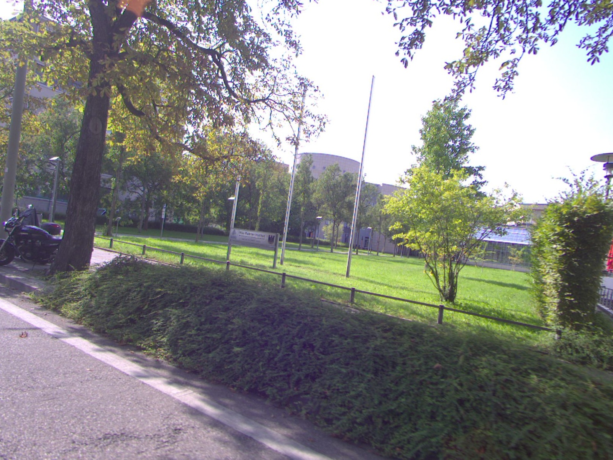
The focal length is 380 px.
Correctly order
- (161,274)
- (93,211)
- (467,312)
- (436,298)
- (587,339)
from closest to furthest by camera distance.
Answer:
(161,274)
(587,339)
(93,211)
(467,312)
(436,298)

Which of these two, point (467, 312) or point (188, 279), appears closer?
point (188, 279)

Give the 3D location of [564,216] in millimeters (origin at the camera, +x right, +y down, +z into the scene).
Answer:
(5058, -244, 7419)

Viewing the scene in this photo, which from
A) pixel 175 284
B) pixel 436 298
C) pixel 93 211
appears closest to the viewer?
pixel 175 284

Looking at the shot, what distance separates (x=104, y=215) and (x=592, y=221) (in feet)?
124

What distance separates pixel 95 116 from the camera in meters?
8.01

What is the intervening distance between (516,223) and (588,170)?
7.27 feet

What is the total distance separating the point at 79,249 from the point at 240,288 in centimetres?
466

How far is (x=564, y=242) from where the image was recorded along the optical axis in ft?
25.3

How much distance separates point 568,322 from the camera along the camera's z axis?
7.43 m

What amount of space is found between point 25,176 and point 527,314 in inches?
1442

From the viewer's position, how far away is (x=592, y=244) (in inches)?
278

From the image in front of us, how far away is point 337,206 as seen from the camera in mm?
40112

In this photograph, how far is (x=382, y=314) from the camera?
848 centimetres

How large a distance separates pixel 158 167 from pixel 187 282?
26697 mm

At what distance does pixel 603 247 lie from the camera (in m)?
7.04

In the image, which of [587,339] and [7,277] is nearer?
[587,339]

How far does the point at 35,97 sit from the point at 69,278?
24.4ft

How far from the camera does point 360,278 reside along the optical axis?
15069mm

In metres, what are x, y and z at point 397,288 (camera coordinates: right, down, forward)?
(3.30, 2.05, 13.65)

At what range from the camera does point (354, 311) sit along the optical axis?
333 inches

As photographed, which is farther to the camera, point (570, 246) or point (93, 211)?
point (93, 211)

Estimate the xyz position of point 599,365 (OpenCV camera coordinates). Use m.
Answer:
(4.94, 2.20, 6.31)
